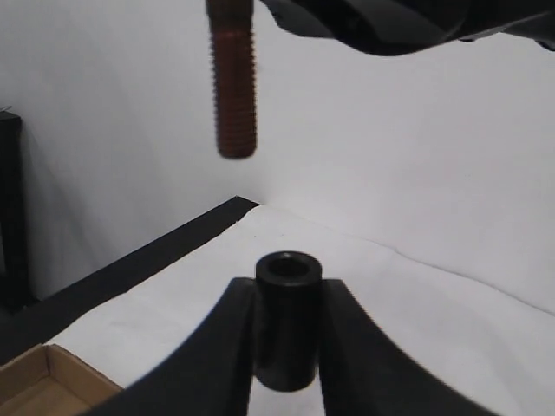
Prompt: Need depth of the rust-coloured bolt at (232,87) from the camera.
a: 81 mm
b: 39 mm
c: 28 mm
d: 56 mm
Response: a

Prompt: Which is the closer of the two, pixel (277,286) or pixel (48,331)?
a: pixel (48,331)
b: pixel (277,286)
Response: b

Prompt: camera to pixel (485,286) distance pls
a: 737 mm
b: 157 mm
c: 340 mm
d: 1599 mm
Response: a

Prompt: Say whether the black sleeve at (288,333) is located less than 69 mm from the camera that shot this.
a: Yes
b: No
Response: b

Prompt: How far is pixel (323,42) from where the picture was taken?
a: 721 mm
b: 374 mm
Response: a

